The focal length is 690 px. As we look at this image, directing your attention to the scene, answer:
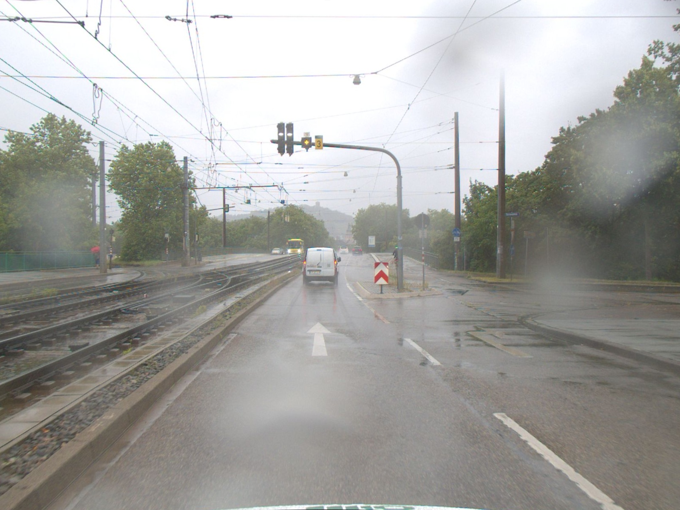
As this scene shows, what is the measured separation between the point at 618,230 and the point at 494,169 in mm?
9657

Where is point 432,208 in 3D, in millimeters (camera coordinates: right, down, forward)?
(3311, -1595, 24675)

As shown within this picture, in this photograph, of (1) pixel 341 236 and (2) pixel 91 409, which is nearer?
(2) pixel 91 409

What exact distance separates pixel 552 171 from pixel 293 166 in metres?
26.1

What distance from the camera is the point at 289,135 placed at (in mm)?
26267

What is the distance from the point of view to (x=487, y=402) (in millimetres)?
7391

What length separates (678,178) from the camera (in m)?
37.8

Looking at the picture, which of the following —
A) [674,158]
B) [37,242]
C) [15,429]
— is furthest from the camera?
[37,242]

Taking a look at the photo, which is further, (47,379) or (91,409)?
(47,379)

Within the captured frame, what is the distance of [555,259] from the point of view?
4717 centimetres

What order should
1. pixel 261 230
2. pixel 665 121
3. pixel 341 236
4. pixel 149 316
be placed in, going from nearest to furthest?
pixel 149 316 → pixel 341 236 → pixel 261 230 → pixel 665 121

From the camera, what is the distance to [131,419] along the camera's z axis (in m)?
5.87

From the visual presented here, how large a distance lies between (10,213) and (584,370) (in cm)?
5071

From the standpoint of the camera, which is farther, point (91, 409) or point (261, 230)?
point (261, 230)

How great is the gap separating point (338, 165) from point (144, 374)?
58.3ft

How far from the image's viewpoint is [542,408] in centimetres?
697

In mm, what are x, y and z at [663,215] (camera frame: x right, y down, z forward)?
(21057, -2472, 45197)

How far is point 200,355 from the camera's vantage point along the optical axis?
975 centimetres

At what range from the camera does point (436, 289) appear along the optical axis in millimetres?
27266

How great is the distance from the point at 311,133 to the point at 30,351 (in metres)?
17.0

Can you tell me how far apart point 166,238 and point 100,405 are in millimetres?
70673

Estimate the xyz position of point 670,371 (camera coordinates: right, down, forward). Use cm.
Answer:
(443, 149, 930)

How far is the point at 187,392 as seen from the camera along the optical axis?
7.56 meters
